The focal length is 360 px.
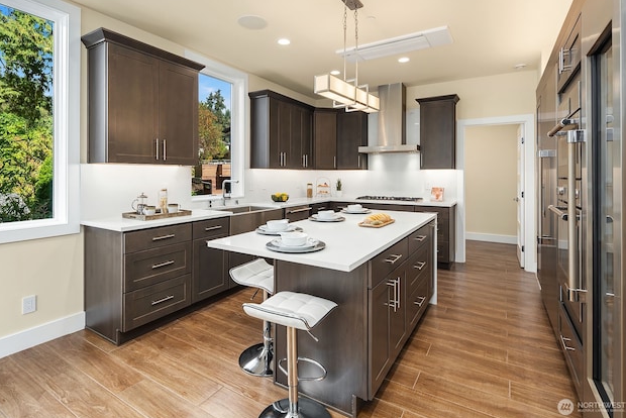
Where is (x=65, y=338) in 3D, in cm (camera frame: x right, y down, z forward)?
(-199, 104, 286)

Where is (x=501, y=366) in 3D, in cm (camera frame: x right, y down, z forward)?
(128, 107, 241)

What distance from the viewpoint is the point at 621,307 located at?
114 centimetres

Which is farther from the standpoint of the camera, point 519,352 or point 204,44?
point 204,44

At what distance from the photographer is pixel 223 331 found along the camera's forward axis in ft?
9.81

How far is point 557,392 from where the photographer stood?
211 centimetres

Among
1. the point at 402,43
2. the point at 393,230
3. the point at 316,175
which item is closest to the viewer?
the point at 393,230

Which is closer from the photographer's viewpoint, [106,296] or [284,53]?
[106,296]

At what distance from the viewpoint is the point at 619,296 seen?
116cm

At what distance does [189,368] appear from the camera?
242 cm

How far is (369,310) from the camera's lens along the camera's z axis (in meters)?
1.85

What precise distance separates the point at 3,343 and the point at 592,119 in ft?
12.6

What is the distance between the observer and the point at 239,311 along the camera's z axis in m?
3.45

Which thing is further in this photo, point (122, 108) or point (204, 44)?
point (204, 44)

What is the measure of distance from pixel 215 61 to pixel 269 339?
11.2 feet

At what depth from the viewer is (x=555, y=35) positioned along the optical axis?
357cm

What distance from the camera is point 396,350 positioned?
2.31m

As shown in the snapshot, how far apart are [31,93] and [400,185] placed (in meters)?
4.81

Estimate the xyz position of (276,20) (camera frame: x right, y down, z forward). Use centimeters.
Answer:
(-35, -177, 335)

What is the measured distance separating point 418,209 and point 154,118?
356 cm

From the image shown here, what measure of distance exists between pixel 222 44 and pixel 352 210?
234 cm

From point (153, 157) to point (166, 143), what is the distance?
0.60 feet

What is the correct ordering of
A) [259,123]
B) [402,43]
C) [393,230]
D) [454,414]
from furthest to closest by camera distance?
[259,123] > [402,43] > [393,230] > [454,414]
